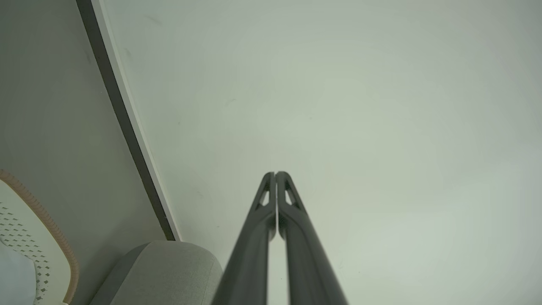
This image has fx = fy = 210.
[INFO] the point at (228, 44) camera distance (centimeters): 53.6
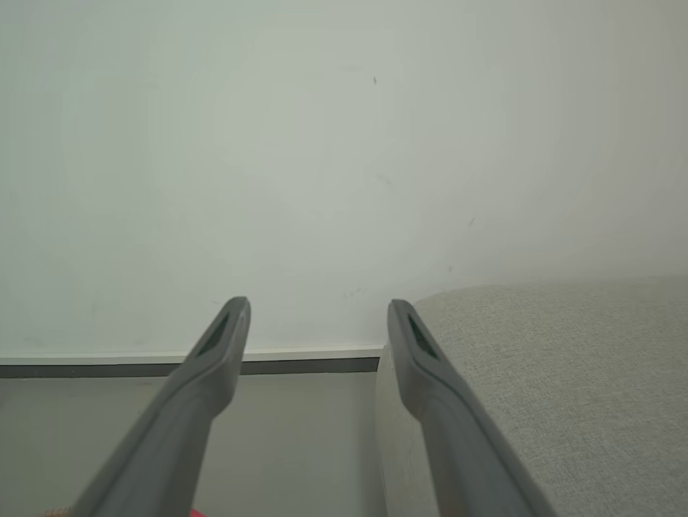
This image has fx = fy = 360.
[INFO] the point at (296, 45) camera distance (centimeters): 55.2
